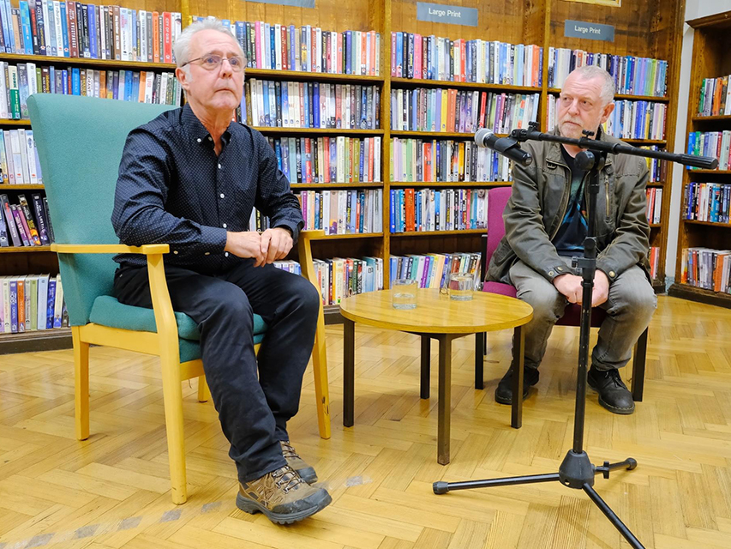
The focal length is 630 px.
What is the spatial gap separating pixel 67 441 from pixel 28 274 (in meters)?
1.40

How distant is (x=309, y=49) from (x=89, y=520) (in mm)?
2484

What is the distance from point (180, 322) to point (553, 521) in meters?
0.98

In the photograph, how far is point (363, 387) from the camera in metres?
2.40

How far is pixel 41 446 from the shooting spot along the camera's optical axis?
1.84 m

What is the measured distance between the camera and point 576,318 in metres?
2.17

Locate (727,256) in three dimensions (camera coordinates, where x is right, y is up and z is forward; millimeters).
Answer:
(2166, 110, 3834)

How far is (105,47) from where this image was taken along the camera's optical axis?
2.86 m

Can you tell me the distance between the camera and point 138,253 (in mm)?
1731

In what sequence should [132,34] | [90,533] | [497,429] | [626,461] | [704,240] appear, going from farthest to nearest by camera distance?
[704,240], [132,34], [497,429], [626,461], [90,533]

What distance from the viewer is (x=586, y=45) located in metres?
4.13

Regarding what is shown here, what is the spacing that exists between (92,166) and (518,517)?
1.49 meters

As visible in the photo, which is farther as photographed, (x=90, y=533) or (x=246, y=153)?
(x=246, y=153)

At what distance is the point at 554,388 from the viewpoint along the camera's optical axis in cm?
238

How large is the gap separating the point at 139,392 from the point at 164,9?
1943mm

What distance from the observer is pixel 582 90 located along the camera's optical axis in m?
2.14

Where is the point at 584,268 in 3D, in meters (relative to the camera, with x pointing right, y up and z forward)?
(0.46, 0.01, 1.32)

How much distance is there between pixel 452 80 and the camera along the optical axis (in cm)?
352

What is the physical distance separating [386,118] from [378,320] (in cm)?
192

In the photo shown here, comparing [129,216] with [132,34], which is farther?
[132,34]

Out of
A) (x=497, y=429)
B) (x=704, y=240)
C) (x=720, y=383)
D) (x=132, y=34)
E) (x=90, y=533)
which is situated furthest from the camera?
(x=704, y=240)

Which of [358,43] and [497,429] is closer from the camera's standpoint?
[497,429]

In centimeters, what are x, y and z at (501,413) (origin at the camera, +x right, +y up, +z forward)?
(46, -46, 213)
